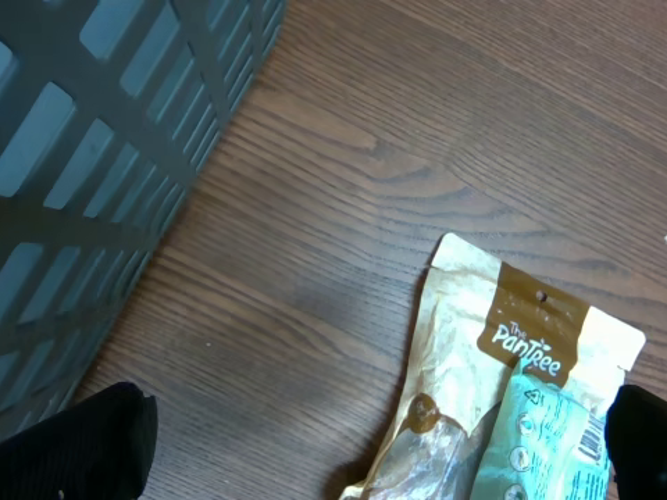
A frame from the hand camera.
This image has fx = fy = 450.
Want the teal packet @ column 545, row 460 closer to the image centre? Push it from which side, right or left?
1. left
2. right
2.

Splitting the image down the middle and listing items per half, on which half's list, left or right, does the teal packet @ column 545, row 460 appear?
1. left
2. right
2.

